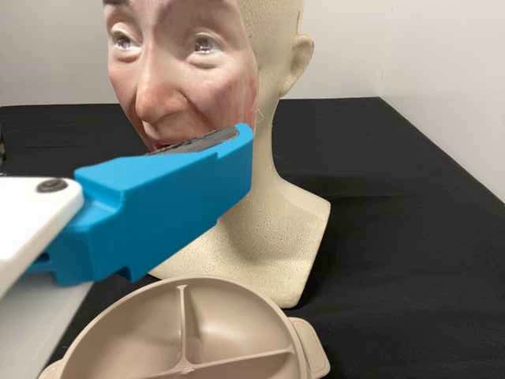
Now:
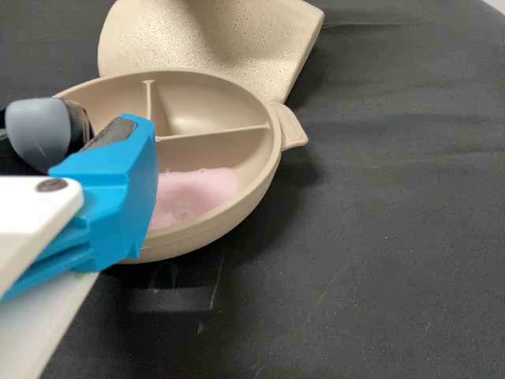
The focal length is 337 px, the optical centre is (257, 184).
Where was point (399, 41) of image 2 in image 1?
[395, 217]
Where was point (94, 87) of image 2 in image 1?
[134, 298]
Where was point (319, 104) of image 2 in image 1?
[332, 293]
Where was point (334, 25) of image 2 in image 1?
[334, 198]
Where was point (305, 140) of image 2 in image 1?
[328, 369]
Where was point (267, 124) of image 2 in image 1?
[291, 347]
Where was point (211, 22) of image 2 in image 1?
[236, 228]
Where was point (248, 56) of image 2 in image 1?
[268, 256]
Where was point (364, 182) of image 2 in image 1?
out of view
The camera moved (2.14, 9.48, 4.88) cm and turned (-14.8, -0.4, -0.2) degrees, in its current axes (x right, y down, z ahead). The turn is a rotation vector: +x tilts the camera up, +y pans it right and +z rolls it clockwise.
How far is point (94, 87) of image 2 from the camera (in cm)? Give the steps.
Match in image 1: (134, 298)
Lens distortion: small
Corrected for the turn = (134, 298) rotated by (14.8, 0.4, 0.2) degrees = (143, 206)
Parallax in y = 206 - 87 = 119 px
Pixels from centre = 206 - 184 = 22 px
Depth = (focal length * move down - pixels from centre * move ahead) / parallax = (337 * 9.48 - 22 * 4.88) / 119 = (3194.76 - 107.36) / 119 = 3087.4 / 119 = 25.9 cm
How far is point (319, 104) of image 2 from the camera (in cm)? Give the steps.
Match in image 1: (332, 293)
Lens distortion: small
Corrected for the turn = (332, 293) rotated by (14.8, 0.4, 0.2) degrees = (331, 203)
Parallax in y = 203 - 104 = 99 px
Pixels from centre = 203 - 184 = 19 px
Depth = (focal length * move down - pixels from centre * move ahead) / parallax = (337 * 9.48 - 19 * 4.88) / 99 = (3194.76 - 92.72) / 99 = 3102.04 / 99 = 31.3 cm
